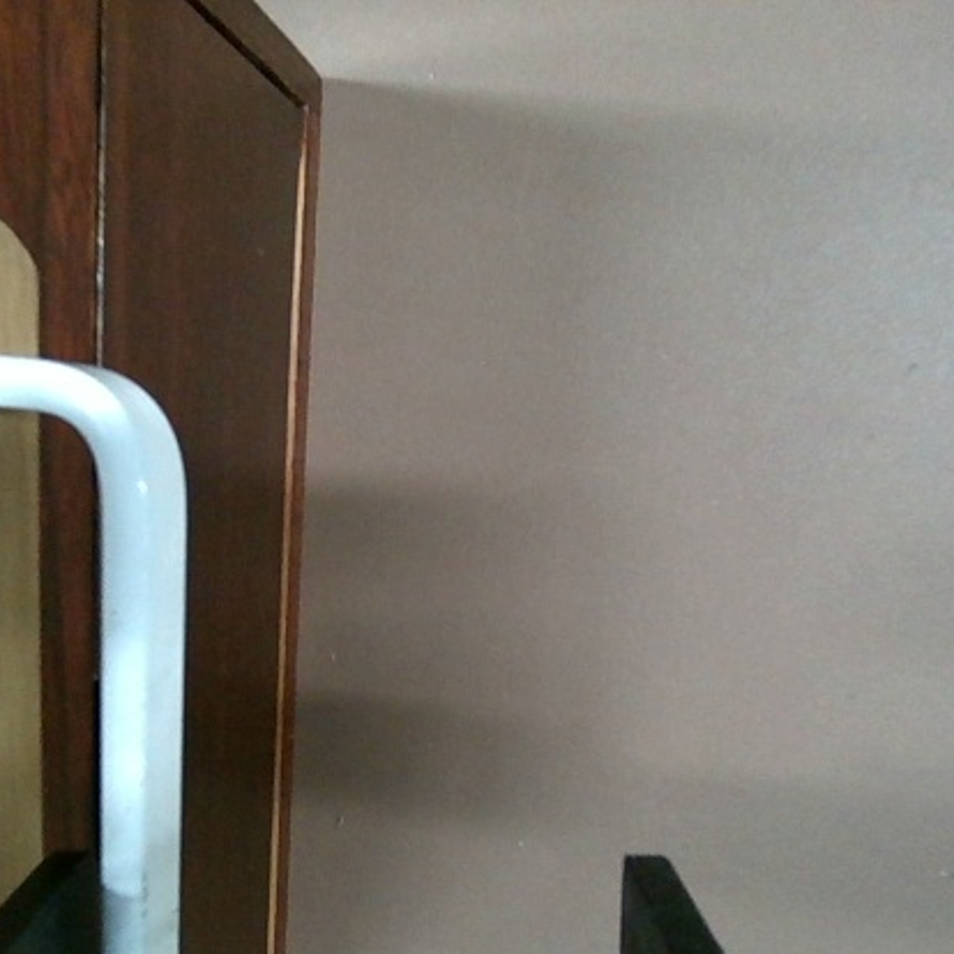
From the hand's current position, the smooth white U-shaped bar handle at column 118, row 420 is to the left.
